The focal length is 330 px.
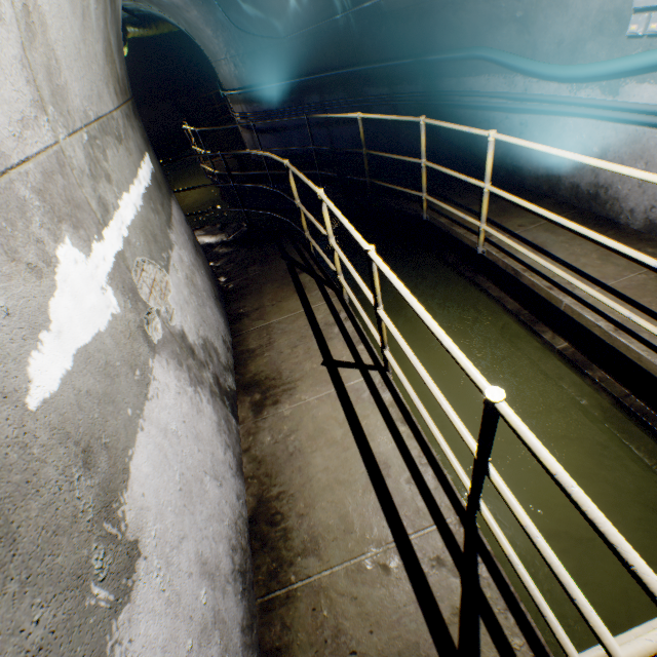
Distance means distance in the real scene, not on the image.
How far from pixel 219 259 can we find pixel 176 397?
388 cm

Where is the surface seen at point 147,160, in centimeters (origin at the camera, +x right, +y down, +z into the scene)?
(-163, -151, 295)

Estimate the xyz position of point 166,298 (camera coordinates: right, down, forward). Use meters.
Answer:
(-1.10, -0.21, 2.24)

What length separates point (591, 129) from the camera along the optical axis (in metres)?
3.64

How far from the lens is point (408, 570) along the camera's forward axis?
1.90m

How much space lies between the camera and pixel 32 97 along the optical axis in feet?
4.05

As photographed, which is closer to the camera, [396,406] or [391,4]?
[396,406]

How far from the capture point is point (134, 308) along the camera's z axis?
1.72m

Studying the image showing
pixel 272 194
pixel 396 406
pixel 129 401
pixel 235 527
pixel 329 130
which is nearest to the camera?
pixel 129 401

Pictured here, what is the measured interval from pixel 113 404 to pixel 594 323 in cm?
353

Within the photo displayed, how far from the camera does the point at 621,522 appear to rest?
2613 millimetres

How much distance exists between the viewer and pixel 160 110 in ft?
52.1

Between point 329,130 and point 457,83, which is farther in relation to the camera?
point 329,130

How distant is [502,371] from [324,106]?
646 centimetres

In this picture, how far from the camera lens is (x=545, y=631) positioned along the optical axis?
7.48 ft

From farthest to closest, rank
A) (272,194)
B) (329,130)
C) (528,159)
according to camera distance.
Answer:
1. (272,194)
2. (329,130)
3. (528,159)

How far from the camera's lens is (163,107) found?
15922mm

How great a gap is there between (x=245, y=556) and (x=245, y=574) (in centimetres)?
10

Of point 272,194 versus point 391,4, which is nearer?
point 391,4

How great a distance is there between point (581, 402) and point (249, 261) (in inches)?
176

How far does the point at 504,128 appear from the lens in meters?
4.67

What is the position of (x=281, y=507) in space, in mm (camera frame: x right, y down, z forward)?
(-327, 1255, 2301)

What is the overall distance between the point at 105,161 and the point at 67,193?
67 centimetres
